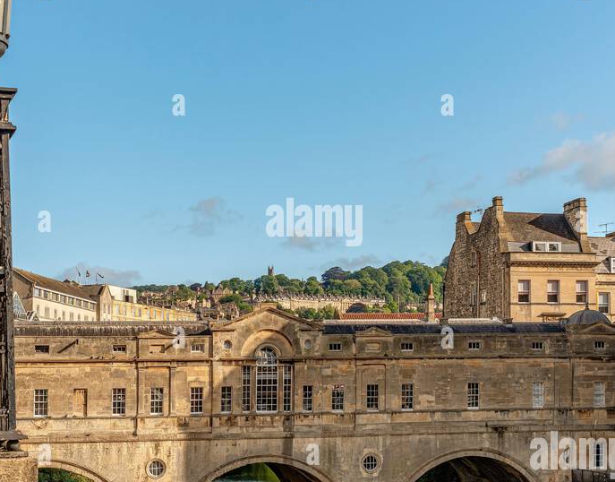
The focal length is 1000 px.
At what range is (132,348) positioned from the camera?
43.4 meters

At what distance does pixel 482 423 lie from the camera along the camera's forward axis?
46.2m

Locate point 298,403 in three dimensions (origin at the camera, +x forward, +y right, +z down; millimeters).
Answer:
(45001, -403, 7326)

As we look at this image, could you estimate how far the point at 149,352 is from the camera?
4354 cm

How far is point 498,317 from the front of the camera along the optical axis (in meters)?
60.4

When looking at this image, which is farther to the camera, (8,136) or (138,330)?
(138,330)

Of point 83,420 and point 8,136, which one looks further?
point 83,420

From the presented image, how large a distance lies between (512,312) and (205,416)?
75.2ft

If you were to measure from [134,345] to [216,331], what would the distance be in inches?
143

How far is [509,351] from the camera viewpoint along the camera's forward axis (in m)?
46.8

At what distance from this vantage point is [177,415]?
4353cm

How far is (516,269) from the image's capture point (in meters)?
59.4

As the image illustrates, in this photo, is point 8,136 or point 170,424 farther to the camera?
point 170,424

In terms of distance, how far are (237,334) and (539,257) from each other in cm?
2268

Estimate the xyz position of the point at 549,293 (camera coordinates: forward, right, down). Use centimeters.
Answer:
(5978, 1445, 314)

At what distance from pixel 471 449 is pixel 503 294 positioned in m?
15.5

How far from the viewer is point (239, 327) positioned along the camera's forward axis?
147 feet

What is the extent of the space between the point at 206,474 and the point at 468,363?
13027mm

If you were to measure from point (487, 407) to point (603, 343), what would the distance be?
6673 mm

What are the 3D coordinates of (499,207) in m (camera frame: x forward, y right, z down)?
(61.02, 11.72, -2.03)

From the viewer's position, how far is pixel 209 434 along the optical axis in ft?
143
